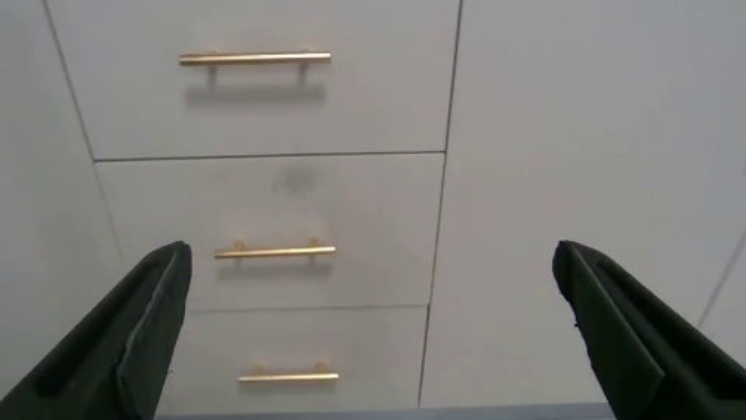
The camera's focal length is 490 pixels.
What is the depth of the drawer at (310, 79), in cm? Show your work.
True span: about 38.1 cm
Edge pixels: (71, 79), (450, 79)
Span in the image = 450 - 71 = 379 px
Distance from the camera = focal length * true span / span in the image = 490 * 38.1 / 379 = 49.3 cm
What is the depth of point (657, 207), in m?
0.603
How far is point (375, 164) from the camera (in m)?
0.550
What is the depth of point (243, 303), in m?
0.663
